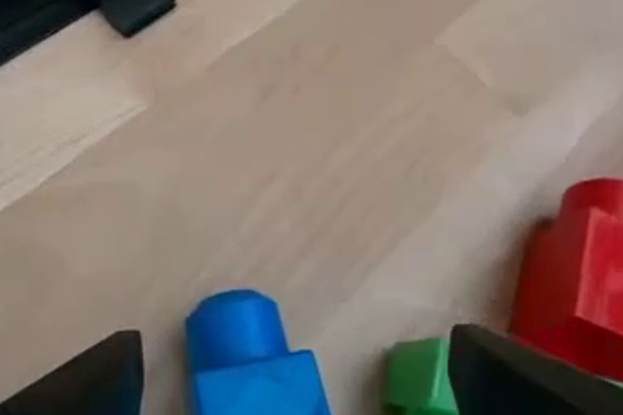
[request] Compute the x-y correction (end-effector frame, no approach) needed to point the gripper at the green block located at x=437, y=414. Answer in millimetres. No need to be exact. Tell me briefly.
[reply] Go 44 mm right and 38 mm down.
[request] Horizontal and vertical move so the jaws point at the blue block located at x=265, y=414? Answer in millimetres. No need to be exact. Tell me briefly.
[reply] About 3 mm left and 31 mm down.
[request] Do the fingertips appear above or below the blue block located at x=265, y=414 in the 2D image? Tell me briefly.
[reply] The fingertips appear above the blue block located at x=265, y=414 in the 2D image.
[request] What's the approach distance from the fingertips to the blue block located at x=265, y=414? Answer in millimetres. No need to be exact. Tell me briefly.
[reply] 24 mm from the fingertips.
